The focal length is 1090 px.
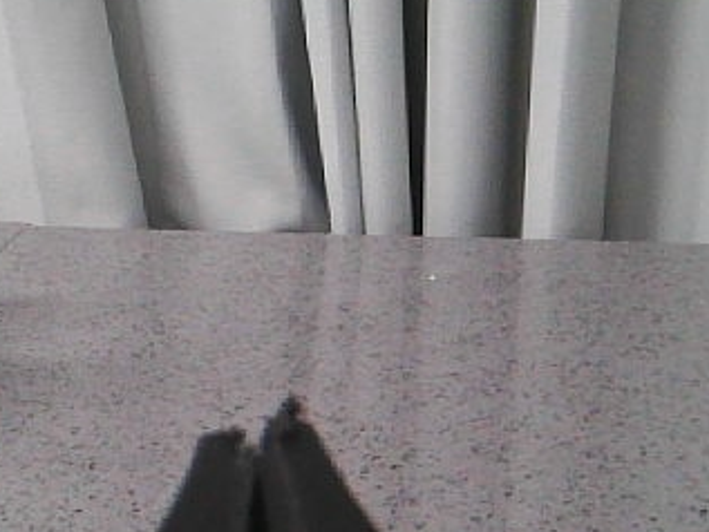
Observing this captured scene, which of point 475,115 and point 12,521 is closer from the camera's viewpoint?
point 12,521

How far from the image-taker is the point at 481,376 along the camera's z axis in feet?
1.583

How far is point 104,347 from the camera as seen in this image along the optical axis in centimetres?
50.5

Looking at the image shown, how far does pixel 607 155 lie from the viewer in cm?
65.6

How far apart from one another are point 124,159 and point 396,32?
7.29 inches

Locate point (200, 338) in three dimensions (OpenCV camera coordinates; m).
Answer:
(-0.073, 0.035, 0.517)

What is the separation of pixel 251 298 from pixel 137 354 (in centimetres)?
8.3

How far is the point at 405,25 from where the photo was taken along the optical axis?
645mm

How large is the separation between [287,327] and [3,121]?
0.246m

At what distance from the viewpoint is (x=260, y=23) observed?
64.6 centimetres

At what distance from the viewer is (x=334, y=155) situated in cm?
65.7

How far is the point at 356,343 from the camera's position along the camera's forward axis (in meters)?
0.513

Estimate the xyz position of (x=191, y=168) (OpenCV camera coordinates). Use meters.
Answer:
(-0.104, -0.062, 0.691)

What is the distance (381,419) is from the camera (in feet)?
1.459

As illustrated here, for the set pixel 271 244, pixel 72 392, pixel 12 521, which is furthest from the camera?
pixel 271 244

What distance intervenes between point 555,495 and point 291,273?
9.27 inches

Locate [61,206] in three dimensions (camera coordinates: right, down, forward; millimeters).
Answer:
(-181, -36, 664)

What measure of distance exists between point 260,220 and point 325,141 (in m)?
0.077

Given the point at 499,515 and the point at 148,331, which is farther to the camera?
the point at 148,331

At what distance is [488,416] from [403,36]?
0.900 ft

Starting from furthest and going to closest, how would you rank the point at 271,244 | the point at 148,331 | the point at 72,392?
1. the point at 271,244
2. the point at 148,331
3. the point at 72,392

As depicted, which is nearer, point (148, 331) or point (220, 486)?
point (220, 486)

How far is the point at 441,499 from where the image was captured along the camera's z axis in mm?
392
